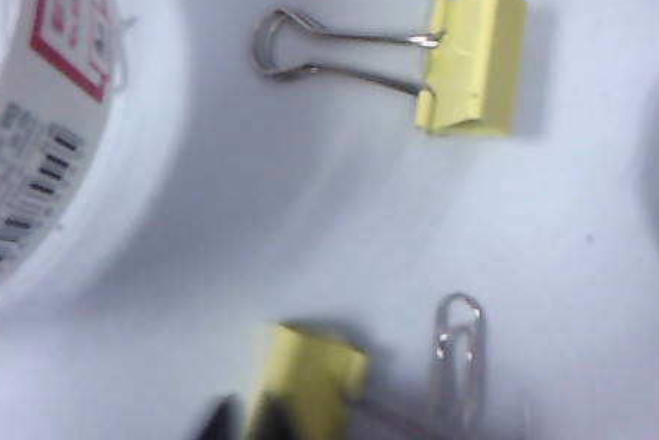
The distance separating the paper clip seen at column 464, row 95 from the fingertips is 59 millimetres.
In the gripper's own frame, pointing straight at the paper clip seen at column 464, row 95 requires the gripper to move up.
